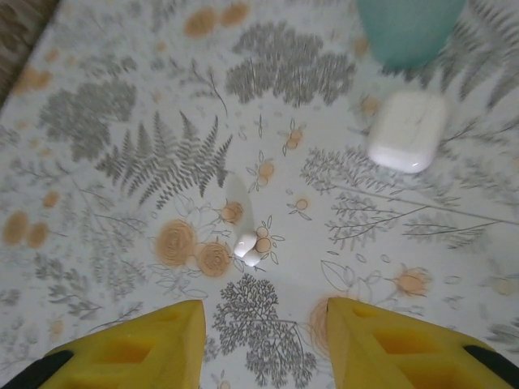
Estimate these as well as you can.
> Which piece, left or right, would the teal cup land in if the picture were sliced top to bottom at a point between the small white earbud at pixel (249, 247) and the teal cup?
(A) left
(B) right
B
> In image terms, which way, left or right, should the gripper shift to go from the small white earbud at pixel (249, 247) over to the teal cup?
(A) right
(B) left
A
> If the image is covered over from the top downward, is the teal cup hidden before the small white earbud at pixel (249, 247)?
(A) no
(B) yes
B
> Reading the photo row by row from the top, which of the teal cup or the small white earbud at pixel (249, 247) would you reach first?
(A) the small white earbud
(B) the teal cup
B
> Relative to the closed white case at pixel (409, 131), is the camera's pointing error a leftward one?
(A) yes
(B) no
A
